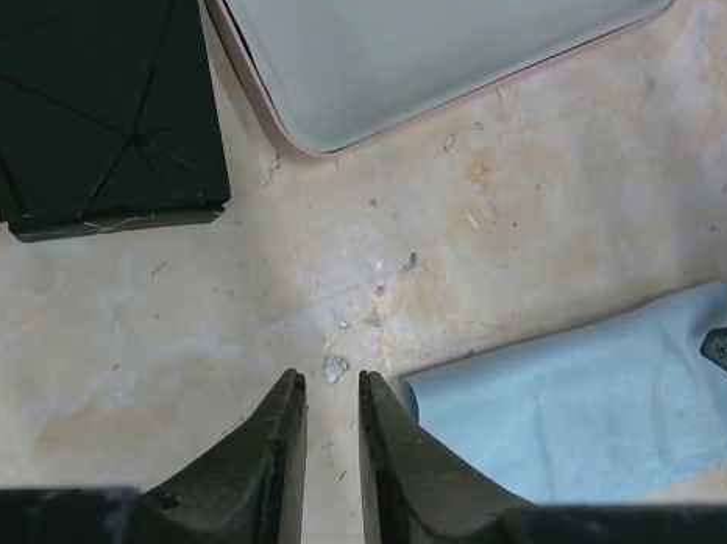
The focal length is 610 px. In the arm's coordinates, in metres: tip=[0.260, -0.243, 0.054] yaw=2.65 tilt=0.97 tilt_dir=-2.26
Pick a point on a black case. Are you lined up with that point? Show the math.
Black case: pixel (83, 35)
Where the gripper would land, going straight down: (298, 381)
Offset right in the picture ≈ -0.059 m
Offset up in the picture ≈ 0.081 m
Picture right, in the arm's axes = (cos(yaw), sin(yaw)) = (cos(2.65), sin(2.65)) = (-0.882, 0.472)
Picture up, in the arm's axes = (-sin(yaw), cos(yaw)) = (-0.472, -0.882)
Move = offset right × picture right + offset up × picture up = -0.059 × (-0.882, 0.472) + 0.081 × (-0.472, -0.882) = (0.014, -0.099) m
New position = tip + move = (0.260, -0.243) + (0.014, -0.099) = (0.274, -0.342) m
Length of the move = √(0.014² + (-0.099)²) = 0.100 m
Lined up (within 0.02 m)? 0.100 ≥ 0.02, so no
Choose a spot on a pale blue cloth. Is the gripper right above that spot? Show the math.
Pale blue cloth: pixel (607, 410)
Where the gripper would land, going straight down: (298, 381)
Offset right in the picture ≈ 0.114 m
Offset up in the picture ≈ -0.012 m
Picture right, in the arm's axes = (cos(yaw), sin(yaw)) = (cos(2.65), sin(2.65)) = (-0.882, 0.472)
Picture up, in the arm's axes = (-sin(yaw), cos(yaw)) = (-0.472, -0.882)
Move = offset right × picture right + offset up × picture up = 0.114 × (-0.882, 0.472) + (-0.012) × (-0.472, -0.882) = (-0.095, 0.064) m
New position = tip + move = (0.260, -0.243) + (-0.095, 0.064) = (0.165, -0.179) m
Length of the move = √((-0.095)² + 0.064²) = 0.115 m
Lined up (within 0.02 m)? 0.115 ≥ 0.02, so no
